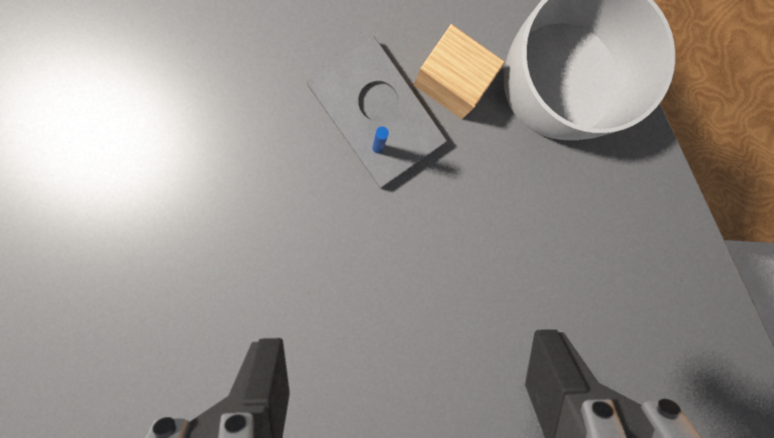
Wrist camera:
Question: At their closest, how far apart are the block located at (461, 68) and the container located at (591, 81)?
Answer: 0.5 centimetres

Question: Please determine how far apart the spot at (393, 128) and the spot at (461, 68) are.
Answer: 5.3 centimetres

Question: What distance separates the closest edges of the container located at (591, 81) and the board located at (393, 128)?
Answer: 4.7 centimetres

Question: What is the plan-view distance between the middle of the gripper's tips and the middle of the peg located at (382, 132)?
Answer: 8.4 centimetres

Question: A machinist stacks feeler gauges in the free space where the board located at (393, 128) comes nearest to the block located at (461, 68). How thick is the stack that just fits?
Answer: 0.5 centimetres

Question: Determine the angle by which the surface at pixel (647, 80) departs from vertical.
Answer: 3 deg

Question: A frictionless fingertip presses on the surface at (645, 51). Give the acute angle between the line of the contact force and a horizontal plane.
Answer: 3 deg

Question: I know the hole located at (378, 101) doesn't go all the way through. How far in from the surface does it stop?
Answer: 0.5 centimetres

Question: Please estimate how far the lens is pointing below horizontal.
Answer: 86 deg

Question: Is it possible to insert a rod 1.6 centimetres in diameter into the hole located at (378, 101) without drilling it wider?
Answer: yes

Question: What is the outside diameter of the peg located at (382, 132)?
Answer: 0.7 centimetres

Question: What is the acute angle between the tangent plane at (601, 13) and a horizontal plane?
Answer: 84 deg

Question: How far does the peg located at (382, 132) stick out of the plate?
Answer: 5.3 centimetres

